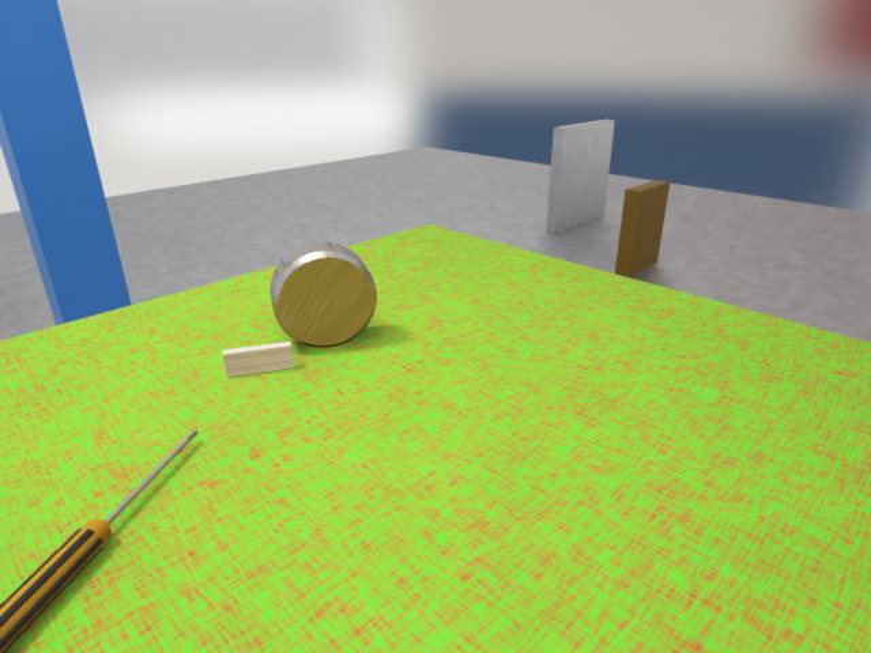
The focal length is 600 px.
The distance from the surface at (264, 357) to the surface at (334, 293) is 7 centimetres.
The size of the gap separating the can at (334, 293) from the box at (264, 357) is 2 centimetres.
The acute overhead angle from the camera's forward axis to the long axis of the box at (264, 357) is 74 deg.
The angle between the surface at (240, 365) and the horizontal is 90 deg.
